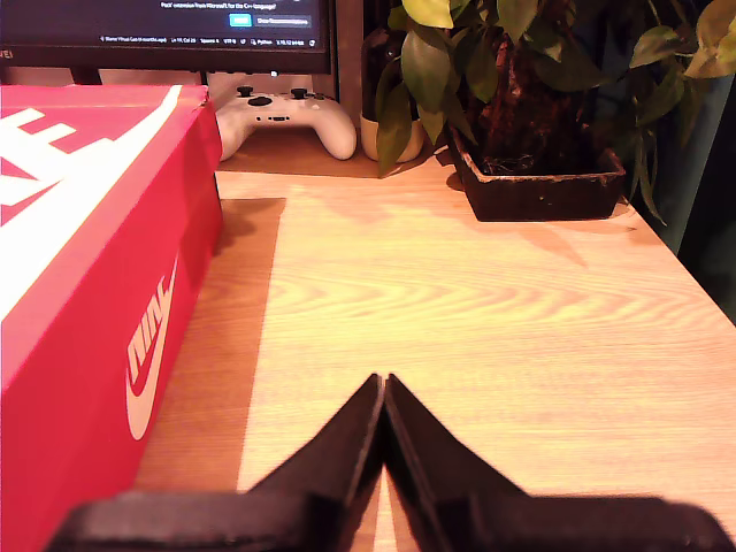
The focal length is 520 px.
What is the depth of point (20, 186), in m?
0.25
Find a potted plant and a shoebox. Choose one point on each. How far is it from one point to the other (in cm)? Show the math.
Potted plant: pixel (535, 191), depth ~ 42.6 cm
Shoebox: pixel (92, 266), depth ~ 20.3 cm
Difference across the image ~ 24.8 cm
Depth difference = 42.6 - 20.3 = 22.3 cm
Total distance = sqrt(difference across the image**2 + depth difference**2) = sqrt(24.8**2 + 22.3**2) = 33.4 cm
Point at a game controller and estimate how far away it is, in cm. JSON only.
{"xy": [288, 114], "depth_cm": 54.6}
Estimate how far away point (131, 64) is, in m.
0.42
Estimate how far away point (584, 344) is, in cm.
32.4
